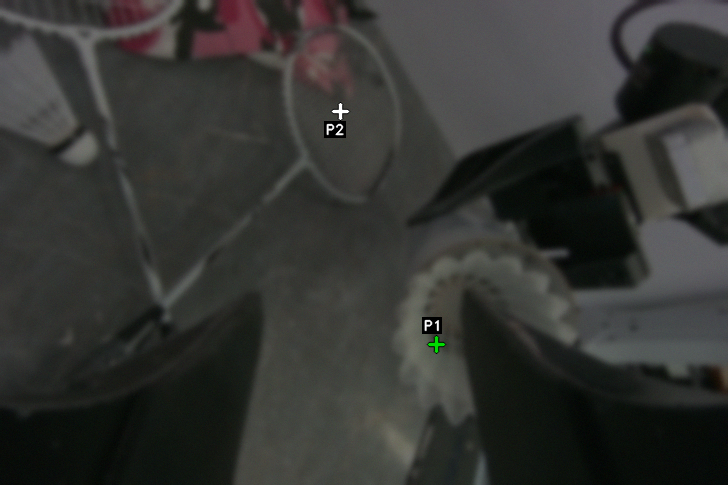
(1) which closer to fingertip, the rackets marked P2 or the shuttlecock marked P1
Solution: Measured against the rackets marked P2 and the shuttlecock marked P1, the gripper tips sit closer to the shuttlecock.
